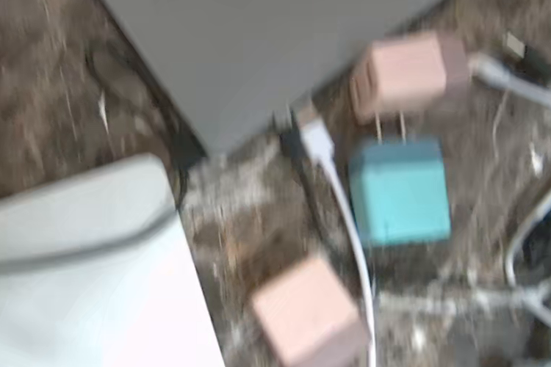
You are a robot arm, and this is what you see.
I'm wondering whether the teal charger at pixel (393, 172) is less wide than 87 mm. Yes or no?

yes

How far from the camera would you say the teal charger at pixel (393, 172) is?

I'd say 23.9 cm.

